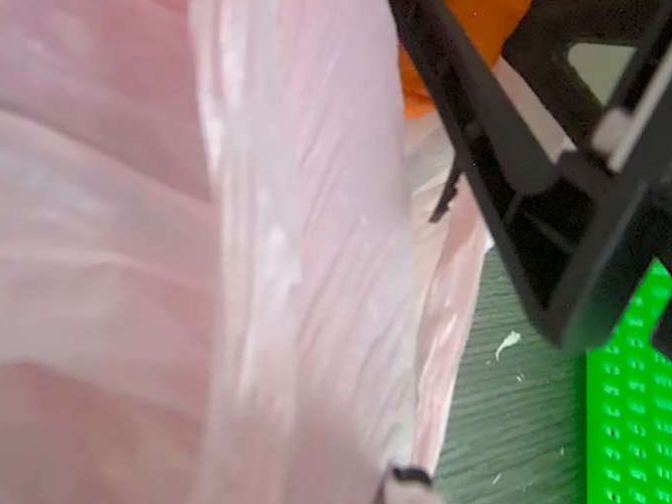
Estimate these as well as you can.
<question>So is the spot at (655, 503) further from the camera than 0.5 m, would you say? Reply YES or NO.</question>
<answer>NO.</answer>
